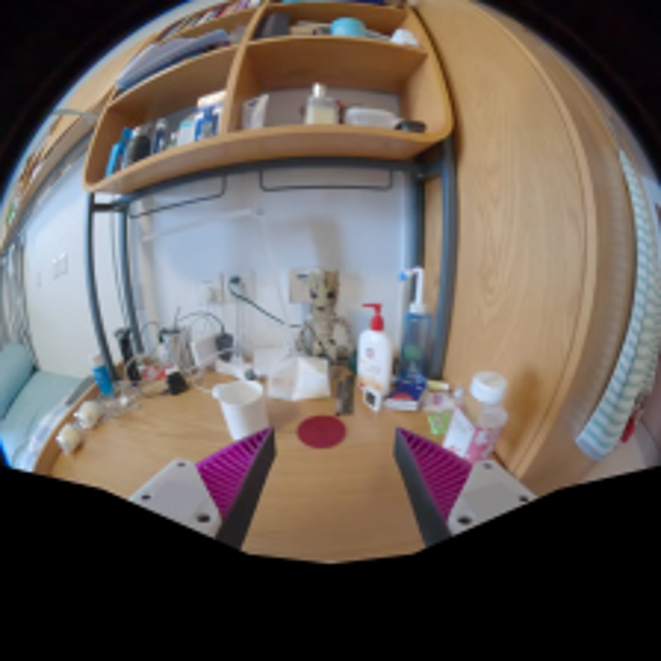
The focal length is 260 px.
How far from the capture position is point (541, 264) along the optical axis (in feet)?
0.81

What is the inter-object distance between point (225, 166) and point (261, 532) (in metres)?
0.65

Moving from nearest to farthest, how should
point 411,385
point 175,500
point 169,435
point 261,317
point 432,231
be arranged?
point 175,500 → point 169,435 → point 411,385 → point 432,231 → point 261,317

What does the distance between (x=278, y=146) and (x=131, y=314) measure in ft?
2.08

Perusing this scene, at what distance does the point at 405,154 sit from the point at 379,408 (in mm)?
521

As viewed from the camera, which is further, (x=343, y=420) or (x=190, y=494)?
(x=343, y=420)

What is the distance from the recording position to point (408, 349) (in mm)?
565

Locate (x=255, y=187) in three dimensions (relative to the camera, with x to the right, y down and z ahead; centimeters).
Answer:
(-19.7, -36.8, 57.5)

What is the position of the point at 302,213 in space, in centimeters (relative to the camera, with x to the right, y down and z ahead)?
(-7.4, -29.6, 61.3)

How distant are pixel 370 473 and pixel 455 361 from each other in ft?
1.00

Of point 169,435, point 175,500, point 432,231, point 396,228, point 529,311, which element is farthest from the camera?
point 396,228

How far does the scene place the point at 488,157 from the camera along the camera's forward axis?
298mm

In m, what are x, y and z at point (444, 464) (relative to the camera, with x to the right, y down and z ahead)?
(0.053, 0.064, 0.101)

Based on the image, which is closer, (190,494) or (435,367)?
(190,494)

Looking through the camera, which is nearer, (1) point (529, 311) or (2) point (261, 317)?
(1) point (529, 311)

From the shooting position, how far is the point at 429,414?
18.12 inches

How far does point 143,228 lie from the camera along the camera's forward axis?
56.8cm

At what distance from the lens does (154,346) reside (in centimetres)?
68.2

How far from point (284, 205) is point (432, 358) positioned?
0.52 m

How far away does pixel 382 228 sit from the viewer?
0.64 metres

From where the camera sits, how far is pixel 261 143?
35.0 centimetres

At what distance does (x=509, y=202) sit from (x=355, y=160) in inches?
12.81

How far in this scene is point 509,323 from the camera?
333 millimetres
